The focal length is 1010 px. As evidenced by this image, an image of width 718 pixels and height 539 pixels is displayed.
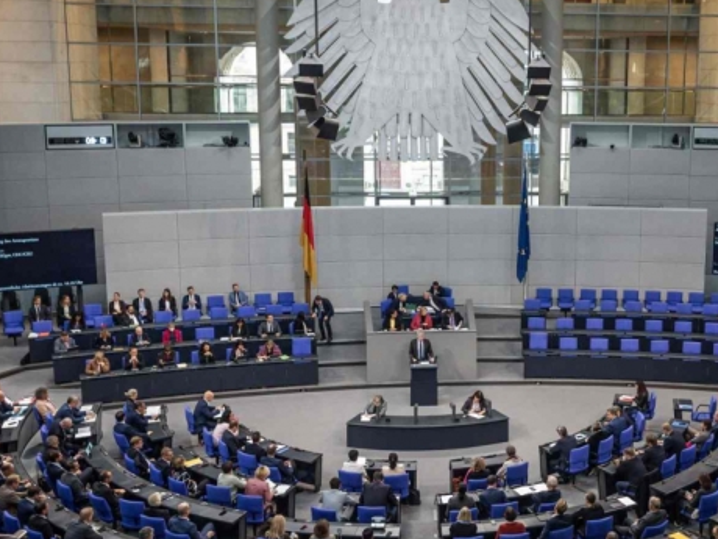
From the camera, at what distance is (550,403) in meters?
19.4

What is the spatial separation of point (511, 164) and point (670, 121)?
479 centimetres

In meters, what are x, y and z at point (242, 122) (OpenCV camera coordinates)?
(-3.02, -3.81, 26.31)

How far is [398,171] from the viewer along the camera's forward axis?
27368 mm

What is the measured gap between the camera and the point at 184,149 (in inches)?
1019

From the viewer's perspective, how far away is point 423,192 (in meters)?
27.6

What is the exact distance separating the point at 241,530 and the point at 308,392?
7.37 meters

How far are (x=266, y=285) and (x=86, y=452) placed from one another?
386 inches

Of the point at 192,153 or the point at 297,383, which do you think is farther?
the point at 192,153

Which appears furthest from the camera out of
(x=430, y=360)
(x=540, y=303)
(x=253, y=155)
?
(x=253, y=155)

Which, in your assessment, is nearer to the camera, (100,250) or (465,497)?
(465,497)

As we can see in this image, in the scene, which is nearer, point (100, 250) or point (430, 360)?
point (430, 360)

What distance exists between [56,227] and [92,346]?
544cm

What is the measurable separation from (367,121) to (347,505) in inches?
492

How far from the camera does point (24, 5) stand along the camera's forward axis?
2593cm

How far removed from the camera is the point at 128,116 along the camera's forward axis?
2743 centimetres

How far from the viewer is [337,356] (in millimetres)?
21896

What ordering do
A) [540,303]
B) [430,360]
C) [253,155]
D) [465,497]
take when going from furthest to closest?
[253,155] > [540,303] > [430,360] > [465,497]

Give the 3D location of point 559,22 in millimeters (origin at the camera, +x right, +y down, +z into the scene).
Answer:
(4982, -6121, 24927)

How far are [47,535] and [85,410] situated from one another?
5147mm

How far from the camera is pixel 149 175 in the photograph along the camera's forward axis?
85.0ft

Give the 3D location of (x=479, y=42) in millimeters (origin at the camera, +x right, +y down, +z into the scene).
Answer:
(2898, -5413, 24074)

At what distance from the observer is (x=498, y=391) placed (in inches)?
795
